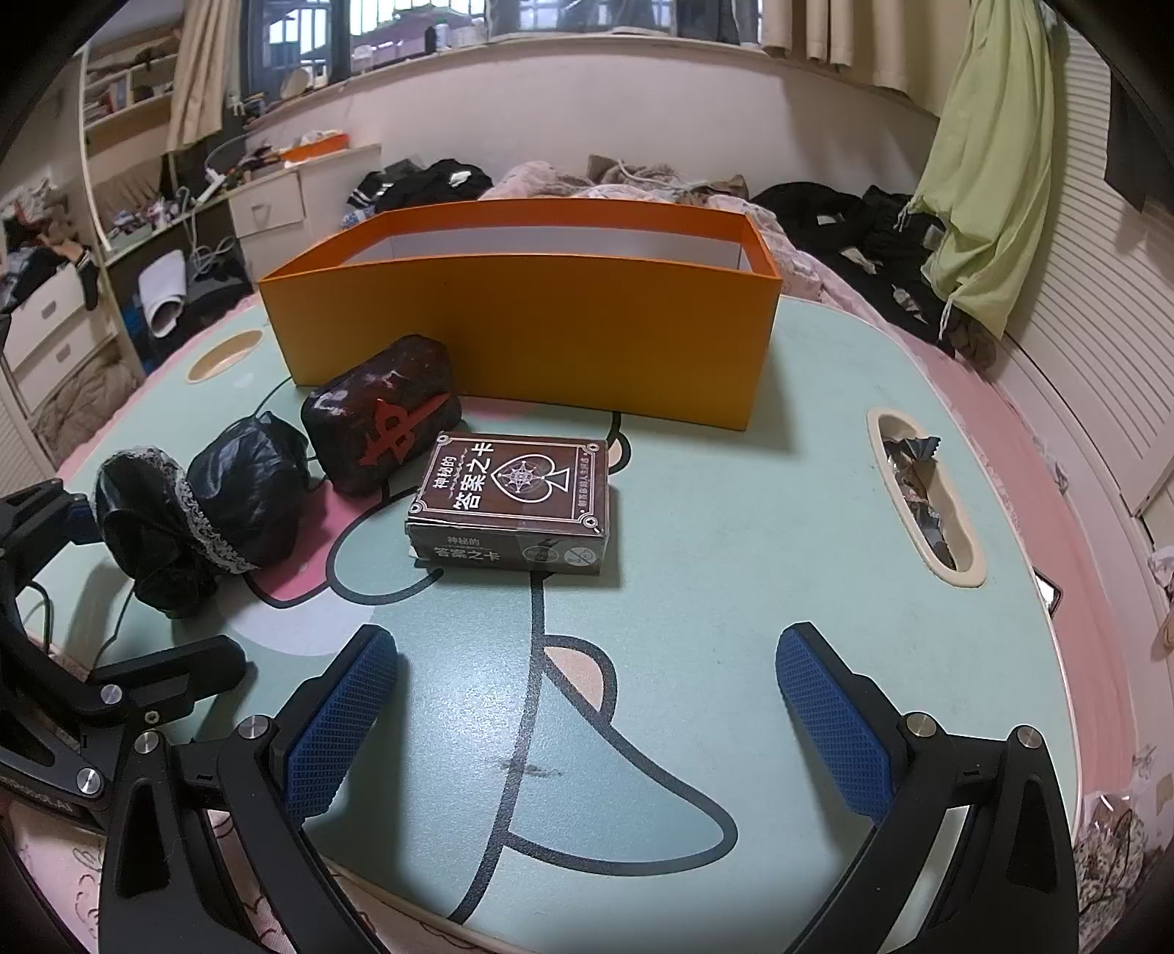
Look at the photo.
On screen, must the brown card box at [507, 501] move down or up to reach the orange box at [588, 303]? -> up
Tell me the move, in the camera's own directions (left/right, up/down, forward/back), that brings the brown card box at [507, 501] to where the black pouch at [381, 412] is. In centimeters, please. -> left 5.3 cm, up 3.4 cm, forward 2.1 cm
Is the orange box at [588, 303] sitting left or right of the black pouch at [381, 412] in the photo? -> right
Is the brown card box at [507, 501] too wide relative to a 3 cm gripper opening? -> yes
